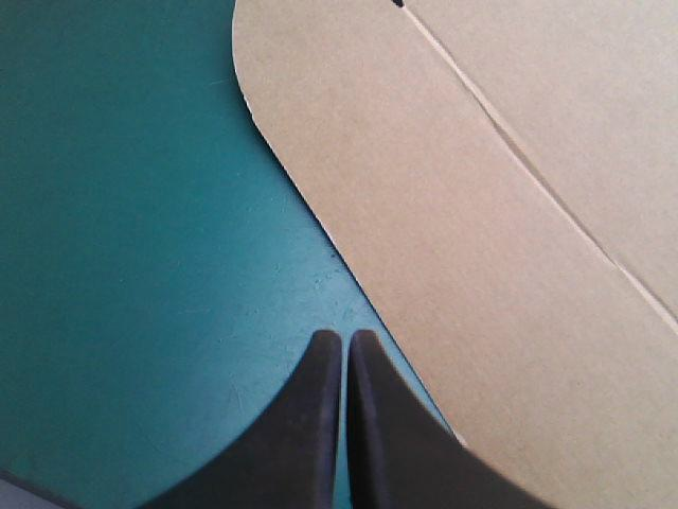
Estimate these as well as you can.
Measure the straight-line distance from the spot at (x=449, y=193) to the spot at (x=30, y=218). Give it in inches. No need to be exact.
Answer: 9 in.
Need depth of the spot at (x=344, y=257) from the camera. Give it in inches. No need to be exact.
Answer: 10 in.
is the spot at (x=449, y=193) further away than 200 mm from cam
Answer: Yes.
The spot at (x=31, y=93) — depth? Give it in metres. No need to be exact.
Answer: 0.30 m.
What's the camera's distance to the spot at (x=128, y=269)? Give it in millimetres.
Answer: 262 mm.
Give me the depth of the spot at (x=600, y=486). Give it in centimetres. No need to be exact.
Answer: 22 cm.
